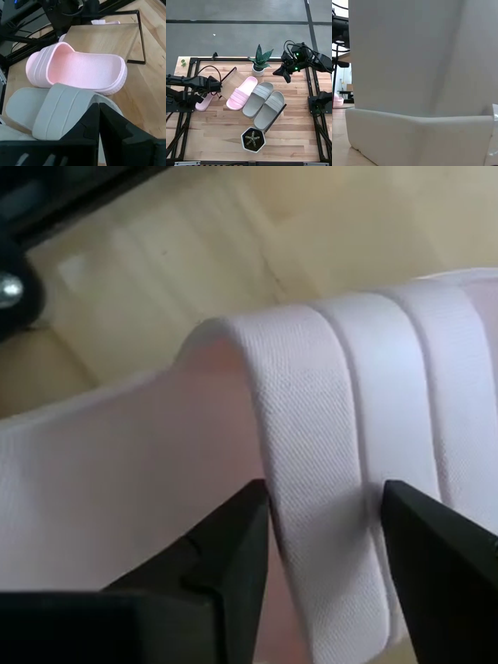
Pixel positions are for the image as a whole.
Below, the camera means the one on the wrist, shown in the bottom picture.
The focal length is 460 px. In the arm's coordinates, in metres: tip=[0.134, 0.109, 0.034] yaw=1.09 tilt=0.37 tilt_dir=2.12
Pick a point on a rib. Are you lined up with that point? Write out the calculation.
Rib: pixel (319, 491)
Where the gripper would land: (335, 503)
Gap right in the image ≈ -0.005 m
Gap up in the image ≈ 0.004 m
Image right, in the arm's axes = (cos(yaw), sin(yaw)) = (cos(1.09), sin(1.09)) = (0.462, 0.887)
Image up, in the arm's axes = (-sin(yaw), cos(yaw)) = (-0.887, 0.462)
Move = gap right × image right + gap up × image up = -0.005 × (0.462, 0.887) + 0.004 × (-0.887, 0.462) = (-0.006, -0.003) m
Target = tip + move = (0.134, 0.109) + (-0.006, -0.003) = (0.128, 0.106) m
Length of the move = √((-0.006)² + (-0.003)²) = 0.007 m
Lined up (within 0.02 m)? 0.007 < 0.02, so yes
